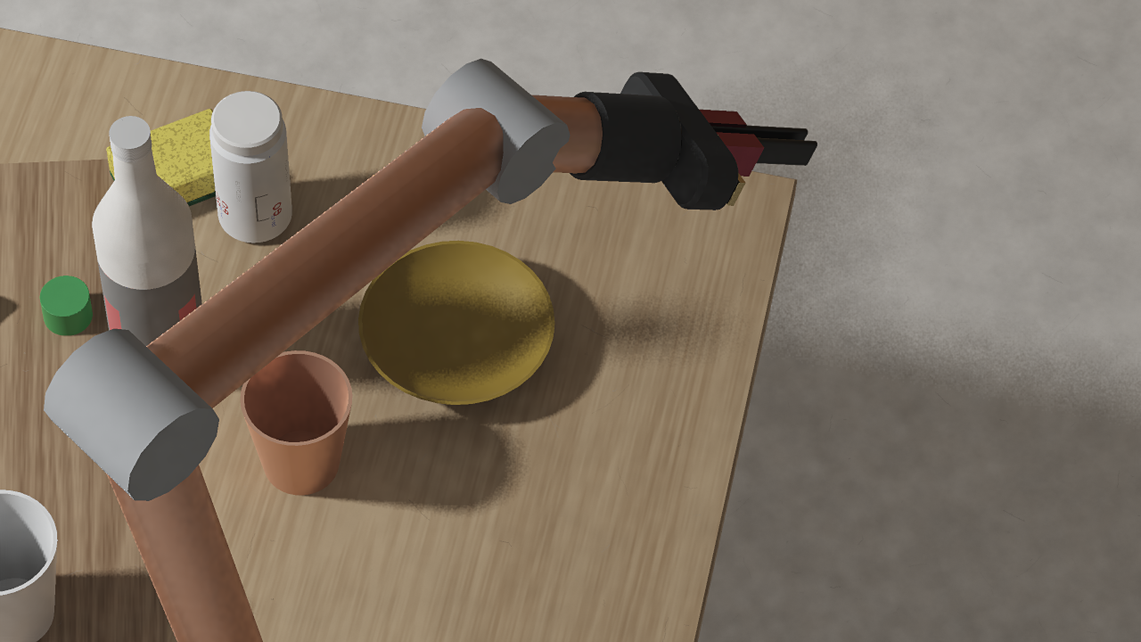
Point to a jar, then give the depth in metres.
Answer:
(250, 167), 2.624 metres

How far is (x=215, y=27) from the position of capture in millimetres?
3959

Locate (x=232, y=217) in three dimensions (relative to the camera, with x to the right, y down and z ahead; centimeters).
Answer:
(-27.8, -8.5, 268.9)

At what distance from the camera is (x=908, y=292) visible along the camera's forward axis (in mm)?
3776

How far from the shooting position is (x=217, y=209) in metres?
2.71

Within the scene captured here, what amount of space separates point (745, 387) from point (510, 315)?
7.94 inches

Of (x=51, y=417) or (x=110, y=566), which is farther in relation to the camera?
(x=110, y=566)

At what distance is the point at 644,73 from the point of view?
2.31 meters

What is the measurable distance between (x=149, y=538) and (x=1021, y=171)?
6.878 ft

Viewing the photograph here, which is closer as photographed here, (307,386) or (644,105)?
(644,105)

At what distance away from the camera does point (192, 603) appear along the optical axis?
203.8cm

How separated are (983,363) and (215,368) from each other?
1953mm

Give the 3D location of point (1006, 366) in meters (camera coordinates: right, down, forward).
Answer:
(0.497, 0.052, 3.724)

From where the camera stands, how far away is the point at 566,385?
8.700 feet

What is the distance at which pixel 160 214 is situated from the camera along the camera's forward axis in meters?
2.46

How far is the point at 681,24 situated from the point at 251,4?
0.52 meters

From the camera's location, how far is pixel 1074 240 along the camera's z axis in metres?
3.82

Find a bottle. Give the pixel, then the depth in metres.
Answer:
(143, 241), 2.470 metres

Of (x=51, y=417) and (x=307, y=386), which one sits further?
(x=307, y=386)
